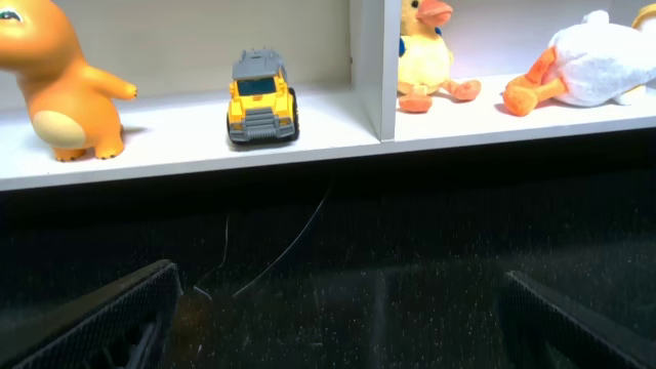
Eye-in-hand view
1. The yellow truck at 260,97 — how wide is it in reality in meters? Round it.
0.06
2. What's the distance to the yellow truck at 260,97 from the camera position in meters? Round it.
0.28
